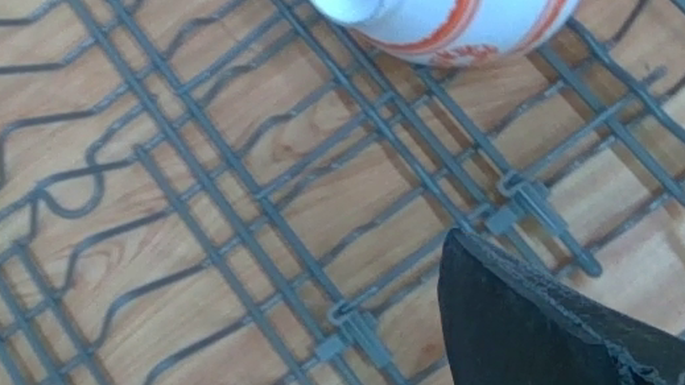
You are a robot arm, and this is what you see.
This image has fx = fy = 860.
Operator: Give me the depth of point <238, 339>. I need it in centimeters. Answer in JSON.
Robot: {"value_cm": 35.6}
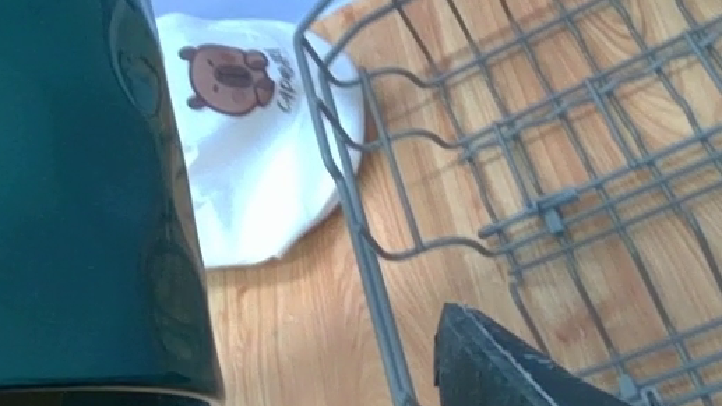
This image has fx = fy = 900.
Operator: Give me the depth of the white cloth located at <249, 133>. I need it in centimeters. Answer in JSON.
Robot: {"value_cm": 56.6}
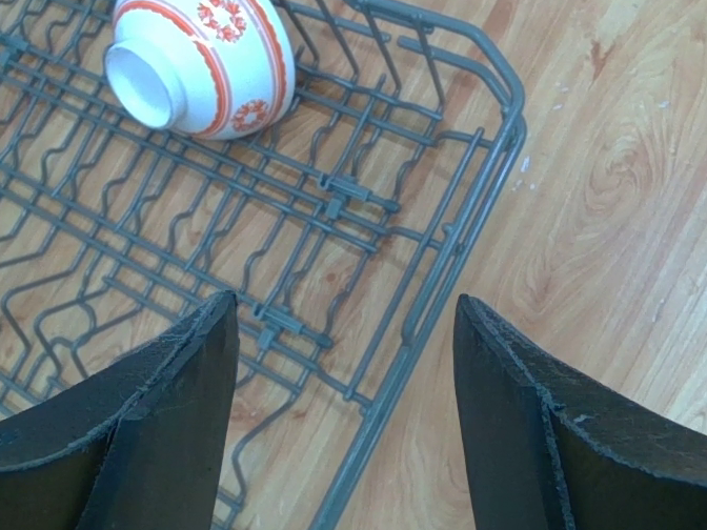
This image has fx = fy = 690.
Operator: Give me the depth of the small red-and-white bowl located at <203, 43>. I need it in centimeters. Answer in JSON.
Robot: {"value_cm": 33.2}
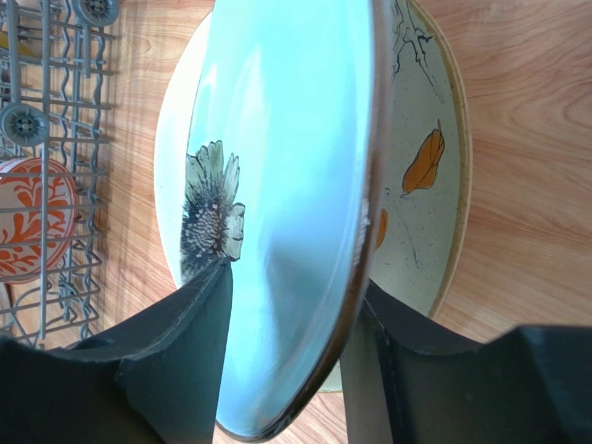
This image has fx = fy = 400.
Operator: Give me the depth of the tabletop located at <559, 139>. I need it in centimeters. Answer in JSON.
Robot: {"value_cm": 13.9}
